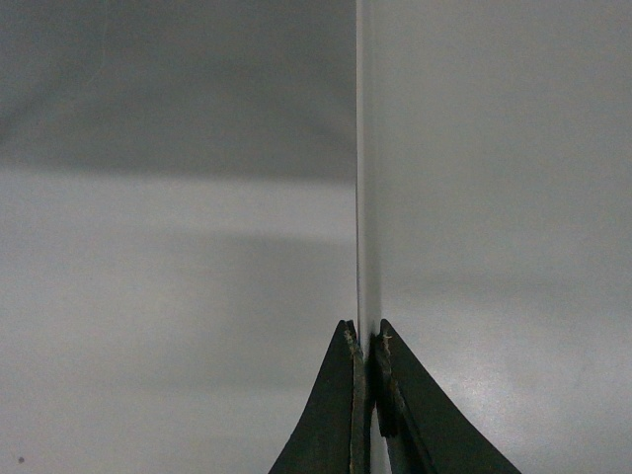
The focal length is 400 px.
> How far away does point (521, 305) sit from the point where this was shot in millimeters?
109
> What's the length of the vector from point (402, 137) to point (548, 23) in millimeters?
67
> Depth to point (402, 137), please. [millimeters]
126
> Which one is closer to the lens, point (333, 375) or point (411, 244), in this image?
point (333, 375)
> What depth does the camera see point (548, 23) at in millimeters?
136
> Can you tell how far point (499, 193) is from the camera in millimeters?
117
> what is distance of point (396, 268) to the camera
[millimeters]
120
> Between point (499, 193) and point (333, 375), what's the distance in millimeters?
76
